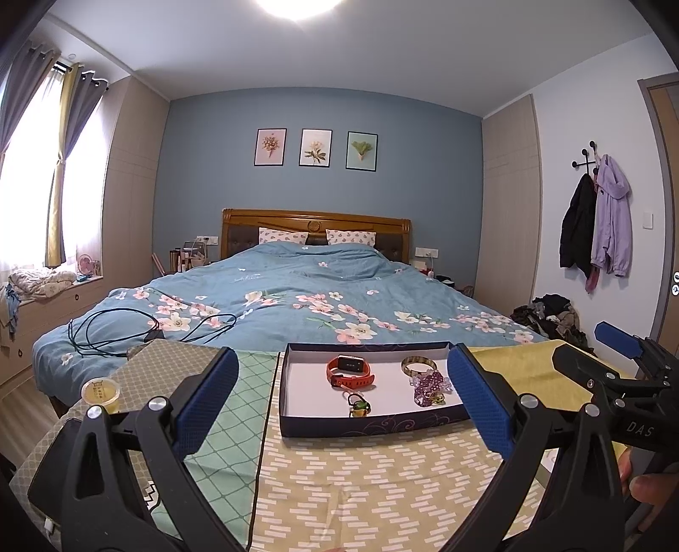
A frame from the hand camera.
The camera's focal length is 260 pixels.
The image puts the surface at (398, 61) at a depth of 5.4 feet.
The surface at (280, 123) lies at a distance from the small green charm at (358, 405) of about 8.7 feet.
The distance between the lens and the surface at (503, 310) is 6.9 feet.
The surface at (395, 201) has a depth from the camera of 8.1 feet.
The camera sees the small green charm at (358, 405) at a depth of 1.0 feet.
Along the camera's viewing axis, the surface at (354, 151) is 7.8 feet out.
